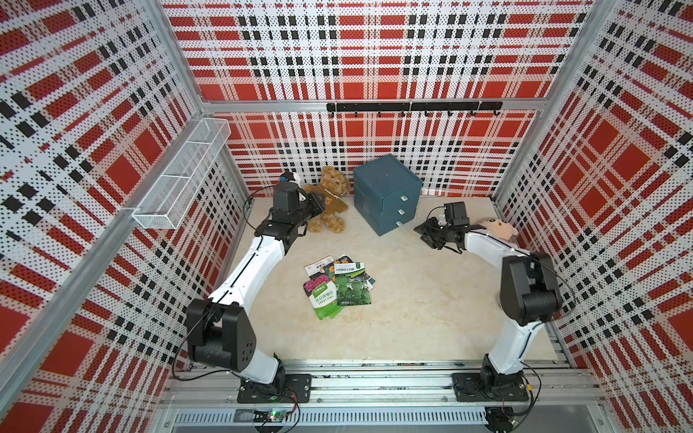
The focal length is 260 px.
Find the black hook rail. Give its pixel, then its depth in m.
(496, 107), 0.909 m
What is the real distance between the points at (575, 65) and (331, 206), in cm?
94.8
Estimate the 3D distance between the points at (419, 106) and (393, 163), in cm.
24.0
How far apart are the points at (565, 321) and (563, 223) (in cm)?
32.4
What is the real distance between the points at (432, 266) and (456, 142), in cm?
50.7
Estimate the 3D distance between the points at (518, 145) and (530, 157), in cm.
6.6
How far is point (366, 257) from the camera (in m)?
1.040
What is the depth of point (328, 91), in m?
0.898
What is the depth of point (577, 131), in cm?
82.4
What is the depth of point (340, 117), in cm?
97.5
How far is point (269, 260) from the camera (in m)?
0.545
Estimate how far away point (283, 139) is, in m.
1.048
